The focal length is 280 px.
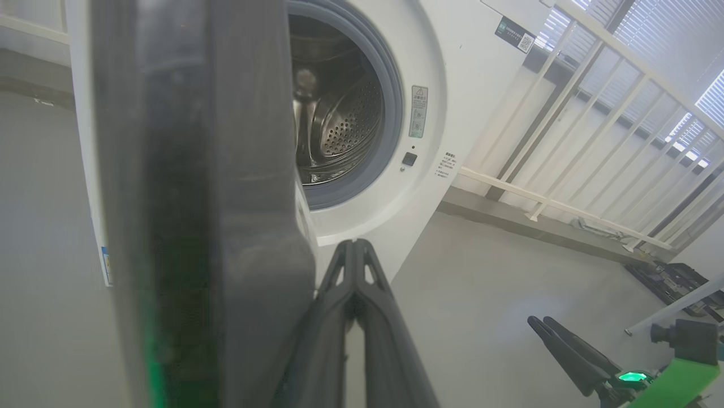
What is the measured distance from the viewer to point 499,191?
1646 millimetres

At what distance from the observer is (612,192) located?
167.6 cm

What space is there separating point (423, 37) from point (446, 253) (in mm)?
908

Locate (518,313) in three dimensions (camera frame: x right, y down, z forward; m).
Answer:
(0.548, 0.400, 0.963)

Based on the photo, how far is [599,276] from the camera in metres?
1.481

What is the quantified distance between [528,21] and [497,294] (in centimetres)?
91.2

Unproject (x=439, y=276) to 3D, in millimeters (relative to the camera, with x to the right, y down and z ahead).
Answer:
(276, 273, 982)

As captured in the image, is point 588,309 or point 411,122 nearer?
point 411,122

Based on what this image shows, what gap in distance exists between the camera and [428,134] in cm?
46.0

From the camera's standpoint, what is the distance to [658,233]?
189.8 centimetres

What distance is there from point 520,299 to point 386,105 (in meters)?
0.977

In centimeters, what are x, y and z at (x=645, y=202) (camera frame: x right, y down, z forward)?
(186.5, 2.5, 176.1)

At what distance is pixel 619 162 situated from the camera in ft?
5.154

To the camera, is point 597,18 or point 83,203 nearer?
point 83,203

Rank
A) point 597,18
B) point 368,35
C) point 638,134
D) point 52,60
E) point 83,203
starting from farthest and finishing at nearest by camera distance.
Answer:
point 638,134 > point 597,18 > point 52,60 > point 83,203 > point 368,35

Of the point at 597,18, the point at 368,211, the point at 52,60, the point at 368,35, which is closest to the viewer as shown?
the point at 368,35

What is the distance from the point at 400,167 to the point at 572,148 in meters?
1.458

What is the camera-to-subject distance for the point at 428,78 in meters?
0.408

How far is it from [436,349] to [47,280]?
86.5 centimetres

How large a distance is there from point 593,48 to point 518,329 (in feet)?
4.146

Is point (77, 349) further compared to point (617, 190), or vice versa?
point (617, 190)

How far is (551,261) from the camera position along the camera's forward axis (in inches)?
55.54

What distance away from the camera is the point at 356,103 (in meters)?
0.445
